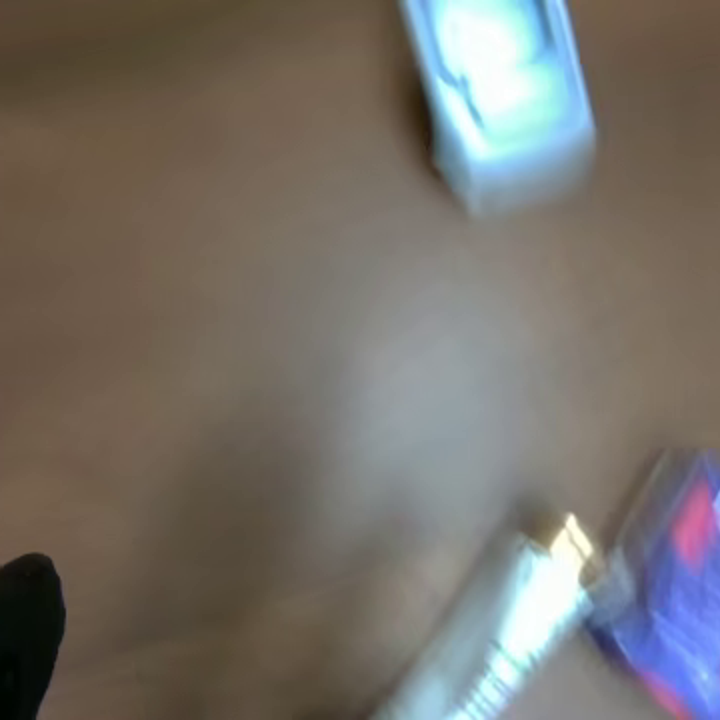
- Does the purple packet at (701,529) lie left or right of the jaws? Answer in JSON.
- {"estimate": "right"}
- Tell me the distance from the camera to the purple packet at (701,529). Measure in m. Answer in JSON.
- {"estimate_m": 0.351}
